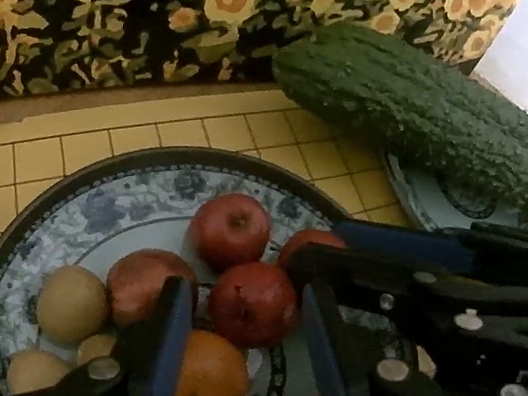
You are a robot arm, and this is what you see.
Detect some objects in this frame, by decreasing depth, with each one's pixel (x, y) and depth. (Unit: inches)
red apple: [229, 230], 5.9 in
red apple: [252, 304], 5.1 in
red apple: [135, 283], 5.0 in
brown potato: [72, 304], 4.9 in
brown potato: [98, 345], 4.9 in
brown potato: [31, 369], 4.4 in

